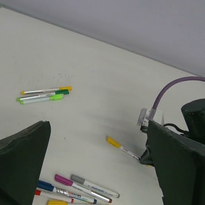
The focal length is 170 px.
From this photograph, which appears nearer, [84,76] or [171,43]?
[84,76]

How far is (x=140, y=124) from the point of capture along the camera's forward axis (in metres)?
0.34

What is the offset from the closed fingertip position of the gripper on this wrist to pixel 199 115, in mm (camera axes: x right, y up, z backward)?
(175, -3, -148)

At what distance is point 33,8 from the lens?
1.964 ft

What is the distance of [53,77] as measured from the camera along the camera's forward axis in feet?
1.63

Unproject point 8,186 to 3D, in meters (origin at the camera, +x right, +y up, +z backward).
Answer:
(-0.047, -0.043, -0.082)

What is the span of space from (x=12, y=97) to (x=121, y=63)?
0.41 metres

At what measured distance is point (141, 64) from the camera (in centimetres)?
69.9

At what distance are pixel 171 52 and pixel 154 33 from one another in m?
0.13

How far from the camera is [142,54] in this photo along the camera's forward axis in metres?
0.76

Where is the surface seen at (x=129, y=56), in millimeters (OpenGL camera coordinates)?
(111, 187, -695)

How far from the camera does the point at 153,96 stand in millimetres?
626

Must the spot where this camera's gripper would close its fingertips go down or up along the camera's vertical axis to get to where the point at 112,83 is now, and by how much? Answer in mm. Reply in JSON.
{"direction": "up", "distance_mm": 86}

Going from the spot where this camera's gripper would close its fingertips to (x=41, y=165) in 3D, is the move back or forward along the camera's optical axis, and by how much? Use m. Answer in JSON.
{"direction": "back", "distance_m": 0.021}

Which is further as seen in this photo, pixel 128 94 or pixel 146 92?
pixel 146 92

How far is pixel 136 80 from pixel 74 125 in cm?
31.6

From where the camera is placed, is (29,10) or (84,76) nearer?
(84,76)

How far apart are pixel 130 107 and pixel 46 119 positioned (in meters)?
0.27

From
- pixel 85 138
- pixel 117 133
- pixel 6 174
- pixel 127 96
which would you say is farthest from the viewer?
pixel 127 96

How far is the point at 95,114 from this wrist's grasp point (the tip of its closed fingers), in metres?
0.34

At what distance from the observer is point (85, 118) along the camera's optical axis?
469 mm

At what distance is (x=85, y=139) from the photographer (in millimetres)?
437

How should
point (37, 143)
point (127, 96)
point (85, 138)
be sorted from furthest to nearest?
1. point (127, 96)
2. point (85, 138)
3. point (37, 143)

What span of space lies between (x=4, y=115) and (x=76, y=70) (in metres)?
0.26

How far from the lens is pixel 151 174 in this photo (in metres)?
0.46

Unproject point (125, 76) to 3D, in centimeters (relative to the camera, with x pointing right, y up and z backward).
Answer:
(8.4, 9.3, -62.1)

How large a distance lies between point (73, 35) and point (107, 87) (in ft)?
0.82
